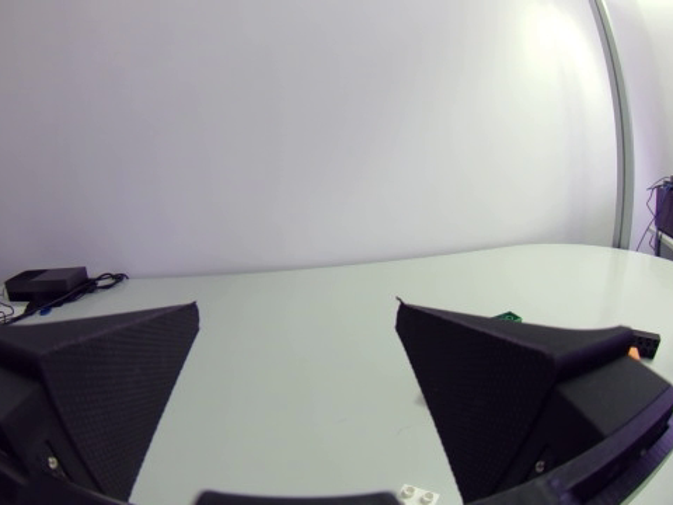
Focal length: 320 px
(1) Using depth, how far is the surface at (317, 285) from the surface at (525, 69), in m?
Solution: About 0.950 meters.
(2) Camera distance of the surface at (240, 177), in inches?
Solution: The surface at (240, 177) sits about 28.6 inches away.
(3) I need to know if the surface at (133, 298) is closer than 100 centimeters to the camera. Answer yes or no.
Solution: Yes.
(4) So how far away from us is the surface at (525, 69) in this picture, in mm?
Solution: It's roughly 789 millimeters from the lens.
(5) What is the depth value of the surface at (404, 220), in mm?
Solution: The depth is 837 millimeters.
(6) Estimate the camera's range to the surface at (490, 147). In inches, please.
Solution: 32.7 inches or so.
